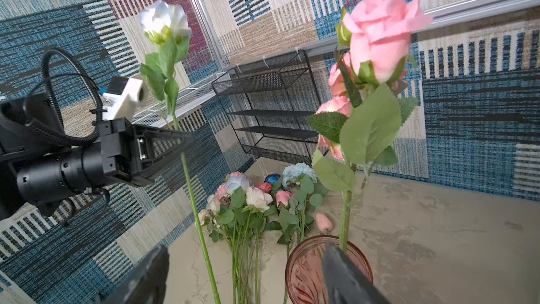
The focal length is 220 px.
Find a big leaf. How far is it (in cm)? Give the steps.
Pixel: (371, 127)
Opposite edges: (344, 155), (396, 101)
Apparent size = √((396 − 344)² + (155 − 101)²) = 75 px
Real size ≈ 6.6 cm
Depth = focal length × real size / apparent size = 220 × 6.6 / 75 = 19.4 cm
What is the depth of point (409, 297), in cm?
39.2
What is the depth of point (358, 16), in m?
0.17
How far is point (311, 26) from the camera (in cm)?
60.1
